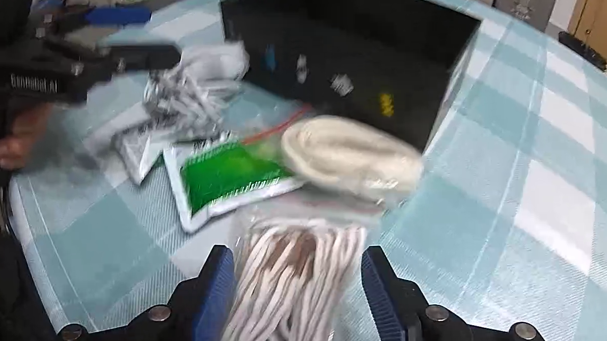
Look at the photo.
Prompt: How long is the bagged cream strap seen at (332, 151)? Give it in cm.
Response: It's about 8.3 centimeters long.

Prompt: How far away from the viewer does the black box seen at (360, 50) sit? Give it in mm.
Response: Its depth is about 168 millimeters.

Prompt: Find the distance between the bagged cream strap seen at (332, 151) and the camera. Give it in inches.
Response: Somewhere near 6.9 inches.

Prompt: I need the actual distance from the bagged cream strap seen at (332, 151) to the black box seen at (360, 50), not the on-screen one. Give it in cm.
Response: Best guess: 6.2 centimeters.

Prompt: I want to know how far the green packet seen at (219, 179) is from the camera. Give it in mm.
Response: Approximately 179 millimeters.

